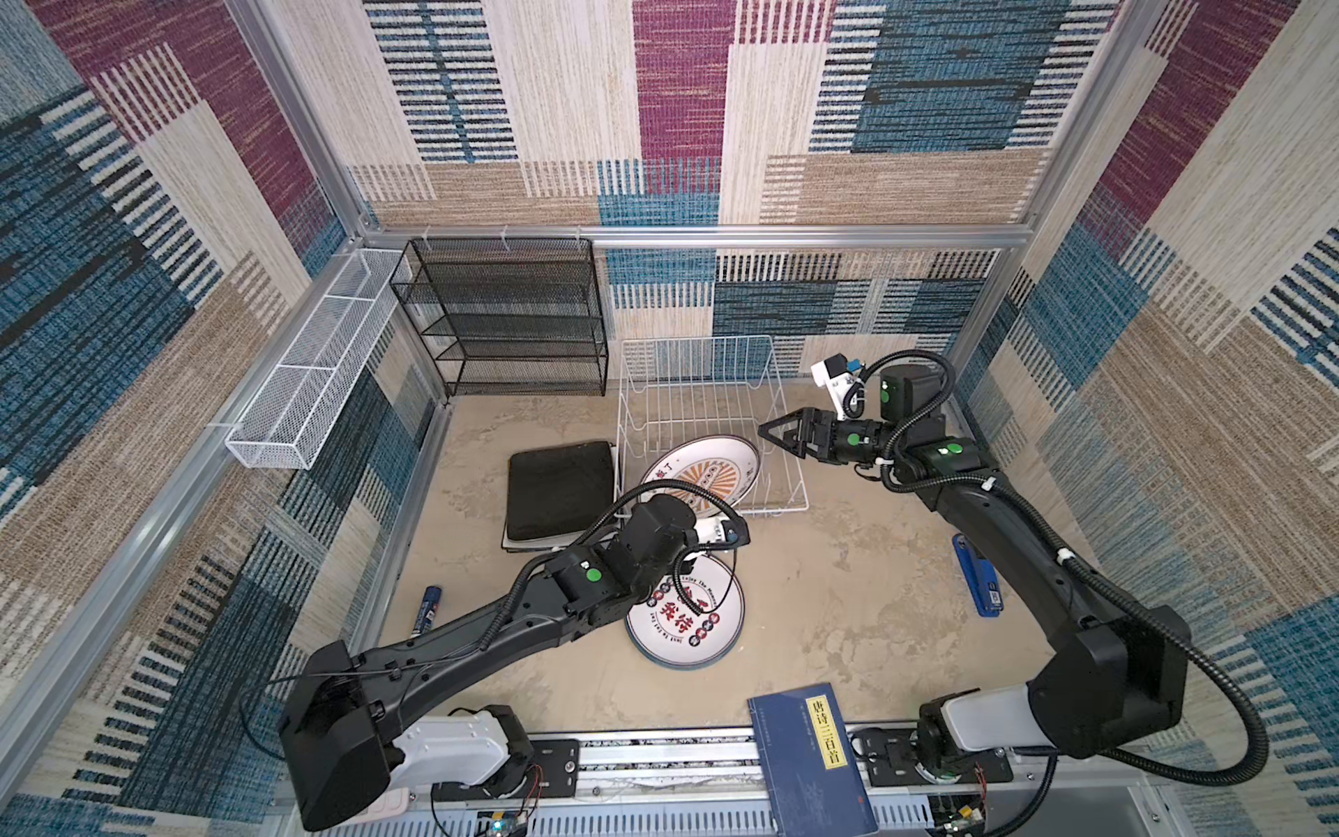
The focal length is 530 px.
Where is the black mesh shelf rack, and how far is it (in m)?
(499, 317), 1.114 m
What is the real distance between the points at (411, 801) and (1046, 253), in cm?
133.0
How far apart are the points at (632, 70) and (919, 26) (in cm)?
40.1
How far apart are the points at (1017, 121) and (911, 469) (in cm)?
65.0
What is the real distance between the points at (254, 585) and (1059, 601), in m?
0.936
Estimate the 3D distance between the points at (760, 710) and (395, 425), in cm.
86.4
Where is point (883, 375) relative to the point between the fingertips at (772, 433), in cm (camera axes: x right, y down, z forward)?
10.8, -6.9, -13.7
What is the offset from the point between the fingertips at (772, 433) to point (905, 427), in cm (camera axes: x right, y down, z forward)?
12.2, -0.6, -16.6
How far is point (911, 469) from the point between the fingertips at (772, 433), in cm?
22.6
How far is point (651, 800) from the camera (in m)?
0.729
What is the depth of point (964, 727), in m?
0.622
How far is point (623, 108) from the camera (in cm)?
80.4
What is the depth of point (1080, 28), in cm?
74.5
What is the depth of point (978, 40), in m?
0.748
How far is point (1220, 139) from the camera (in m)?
0.632
